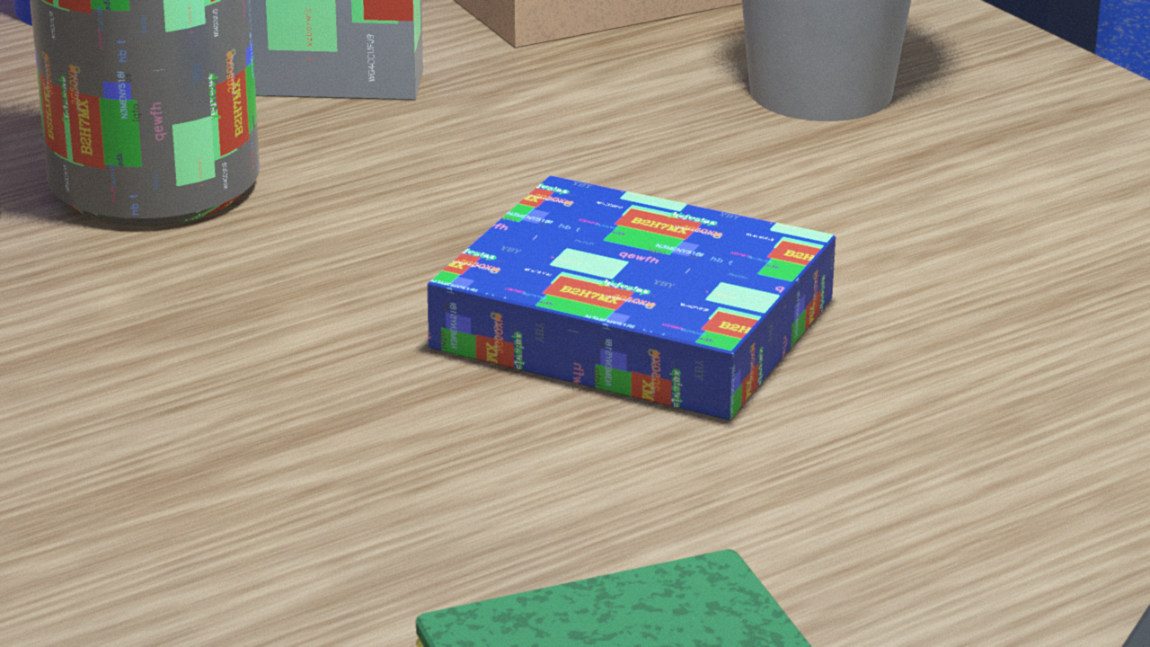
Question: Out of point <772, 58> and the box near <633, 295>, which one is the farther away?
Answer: Point <772, 58>, it's more distant.

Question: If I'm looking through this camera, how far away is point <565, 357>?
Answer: 90 cm from the camera.

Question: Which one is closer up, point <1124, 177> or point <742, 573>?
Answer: Point <742, 573> is in front.

